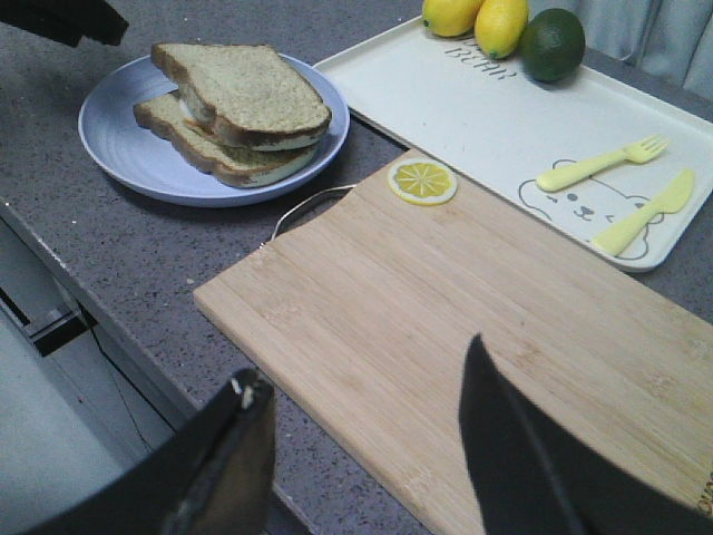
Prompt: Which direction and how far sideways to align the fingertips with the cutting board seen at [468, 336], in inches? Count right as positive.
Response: +2.8

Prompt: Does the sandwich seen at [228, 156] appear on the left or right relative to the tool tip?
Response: left

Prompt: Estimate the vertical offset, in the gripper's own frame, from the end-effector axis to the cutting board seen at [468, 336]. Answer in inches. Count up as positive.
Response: -4.1

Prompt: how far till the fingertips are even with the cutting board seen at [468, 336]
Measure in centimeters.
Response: 22.0

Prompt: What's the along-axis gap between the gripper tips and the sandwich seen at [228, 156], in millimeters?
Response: 348

